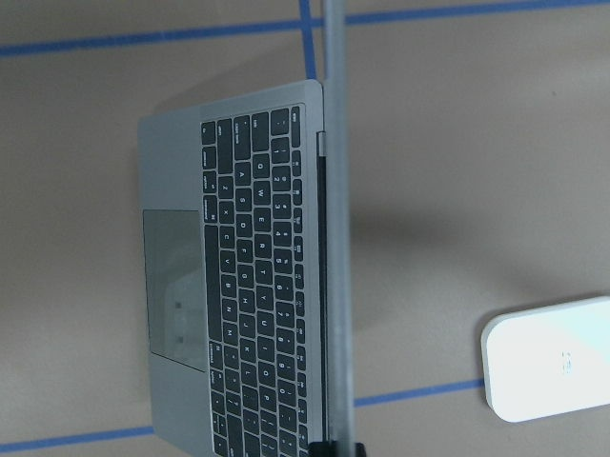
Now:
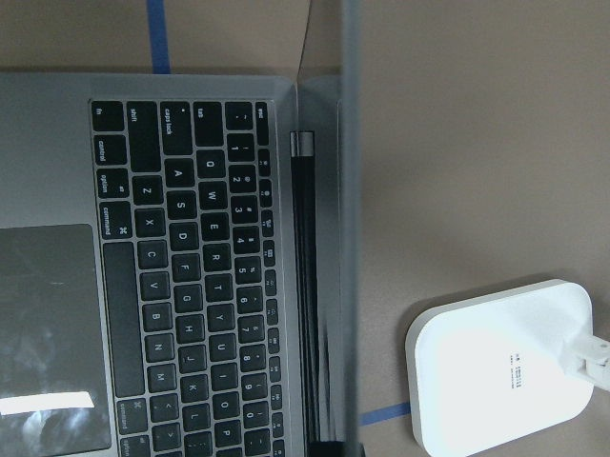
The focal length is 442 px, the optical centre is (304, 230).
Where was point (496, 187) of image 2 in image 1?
[554, 228]
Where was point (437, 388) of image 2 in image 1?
[503, 370]
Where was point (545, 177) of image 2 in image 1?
[598, 219]
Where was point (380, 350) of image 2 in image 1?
[462, 342]
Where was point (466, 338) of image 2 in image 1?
[526, 337]
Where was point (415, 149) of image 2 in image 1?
[489, 205]
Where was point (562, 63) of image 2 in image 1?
out of view
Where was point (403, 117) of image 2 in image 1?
[480, 184]
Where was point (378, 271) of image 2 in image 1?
[461, 289]
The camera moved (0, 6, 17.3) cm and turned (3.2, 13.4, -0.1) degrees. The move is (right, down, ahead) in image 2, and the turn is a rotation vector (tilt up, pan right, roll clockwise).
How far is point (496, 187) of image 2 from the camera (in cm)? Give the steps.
Same point in image 1: (554, 228)
Lens distortion: small
Corrected for the turn = (554, 228) rotated by (-3.2, -13.4, 0.1) degrees = (432, 252)
Parallax in y = 252 − 187 = 65 px
Pixels from centre = 252 − 230 = 22 px
Depth = (focal length × move down − pixels from centre × move ahead) ÷ parallax = (442 × 6 − 22 × 17.3) ÷ 65 = (2652 − 380.6) ÷ 65 = 2271.4 ÷ 65 = 34.9 cm
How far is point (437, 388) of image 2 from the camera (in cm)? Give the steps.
Same point in image 1: (503, 370)
Lens distortion: small
Corrected for the turn = (503, 370) rotated by (-3.2, -13.4, 0.1) degrees = (391, 387)
Parallax in x = 391 − 437 = -46 px
Pixels from centre = 391 − 304 = 87 px
Depth = (focal length × move right − pixels from centre × move ahead) ÷ parallax = (442 × 0 − 87 × 17.3) ÷ (-46) = (0 − 1505.1) ÷ (-46) = -1505.1 ÷ (-46) = 32.7 cm
